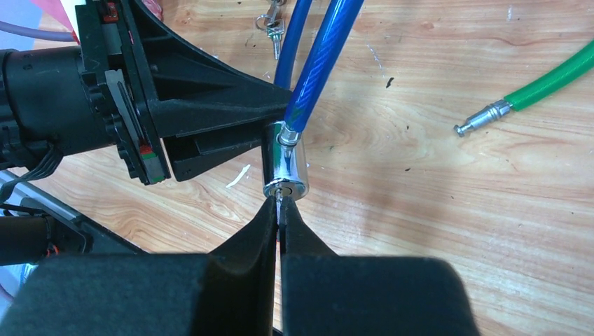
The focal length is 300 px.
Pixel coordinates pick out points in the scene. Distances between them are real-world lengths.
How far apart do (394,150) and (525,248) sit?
0.099 metres

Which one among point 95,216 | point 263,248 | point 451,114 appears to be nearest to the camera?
point 263,248

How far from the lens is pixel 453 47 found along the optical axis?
0.702ft

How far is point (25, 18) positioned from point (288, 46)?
0.668 m

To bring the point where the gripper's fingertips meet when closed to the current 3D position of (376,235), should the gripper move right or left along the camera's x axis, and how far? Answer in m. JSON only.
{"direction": "right", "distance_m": 0.066}

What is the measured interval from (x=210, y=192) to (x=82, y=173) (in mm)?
244

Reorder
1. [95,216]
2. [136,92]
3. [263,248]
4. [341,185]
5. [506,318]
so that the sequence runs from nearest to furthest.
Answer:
1. [263,248]
2. [136,92]
3. [506,318]
4. [341,185]
5. [95,216]

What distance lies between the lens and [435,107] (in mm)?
214

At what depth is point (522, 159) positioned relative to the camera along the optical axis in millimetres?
186

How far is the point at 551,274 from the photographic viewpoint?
0.562 ft

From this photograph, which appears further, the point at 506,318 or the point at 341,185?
the point at 341,185

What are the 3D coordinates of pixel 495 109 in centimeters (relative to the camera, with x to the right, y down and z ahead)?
(12.6, -3.5, 18.6)

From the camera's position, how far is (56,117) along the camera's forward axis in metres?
0.144

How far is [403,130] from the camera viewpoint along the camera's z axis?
8.75 inches

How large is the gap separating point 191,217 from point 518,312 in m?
0.274

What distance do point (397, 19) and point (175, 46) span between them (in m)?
0.170

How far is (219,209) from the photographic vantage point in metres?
0.293

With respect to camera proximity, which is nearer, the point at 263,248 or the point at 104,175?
the point at 263,248

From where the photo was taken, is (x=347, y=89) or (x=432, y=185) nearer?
(x=432, y=185)

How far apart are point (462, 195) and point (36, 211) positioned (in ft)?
1.768

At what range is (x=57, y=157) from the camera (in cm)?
15.1

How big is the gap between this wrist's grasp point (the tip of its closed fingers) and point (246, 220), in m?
0.135

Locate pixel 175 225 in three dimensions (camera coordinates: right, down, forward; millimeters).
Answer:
(-126, 63, 318)

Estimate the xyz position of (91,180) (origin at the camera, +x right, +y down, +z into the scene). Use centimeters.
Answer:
(-27.5, 1.9, 40.5)

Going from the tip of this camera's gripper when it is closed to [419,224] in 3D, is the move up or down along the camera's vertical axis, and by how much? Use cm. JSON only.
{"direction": "down", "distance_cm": 2.1}

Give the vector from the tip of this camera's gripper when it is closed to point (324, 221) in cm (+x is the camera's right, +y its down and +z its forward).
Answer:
(3.0, 2.5, 9.1)

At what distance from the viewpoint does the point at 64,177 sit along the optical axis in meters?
0.440
